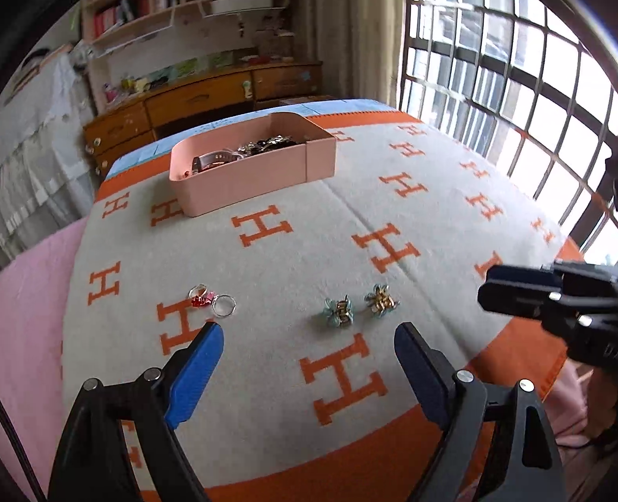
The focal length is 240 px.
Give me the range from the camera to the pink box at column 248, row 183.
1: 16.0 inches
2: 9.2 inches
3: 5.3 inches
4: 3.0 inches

2

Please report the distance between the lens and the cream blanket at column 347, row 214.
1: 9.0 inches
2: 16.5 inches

1

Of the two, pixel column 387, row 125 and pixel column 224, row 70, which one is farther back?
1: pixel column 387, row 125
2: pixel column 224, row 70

2

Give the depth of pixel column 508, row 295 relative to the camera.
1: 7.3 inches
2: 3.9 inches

2

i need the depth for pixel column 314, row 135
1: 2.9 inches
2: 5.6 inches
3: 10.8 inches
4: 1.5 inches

3

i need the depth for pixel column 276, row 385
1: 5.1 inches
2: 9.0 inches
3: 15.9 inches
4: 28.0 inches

1

